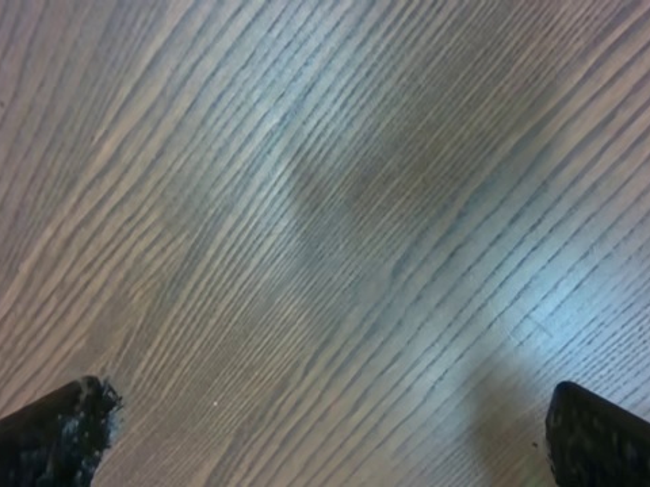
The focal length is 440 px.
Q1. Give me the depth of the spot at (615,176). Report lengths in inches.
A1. 8.3

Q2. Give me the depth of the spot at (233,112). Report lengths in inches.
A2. 8.7

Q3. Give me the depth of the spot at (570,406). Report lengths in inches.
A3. 3.3

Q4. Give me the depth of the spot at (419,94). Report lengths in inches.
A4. 8.2

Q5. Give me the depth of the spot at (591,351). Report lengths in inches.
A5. 9.4

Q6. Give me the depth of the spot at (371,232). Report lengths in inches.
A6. 9.1

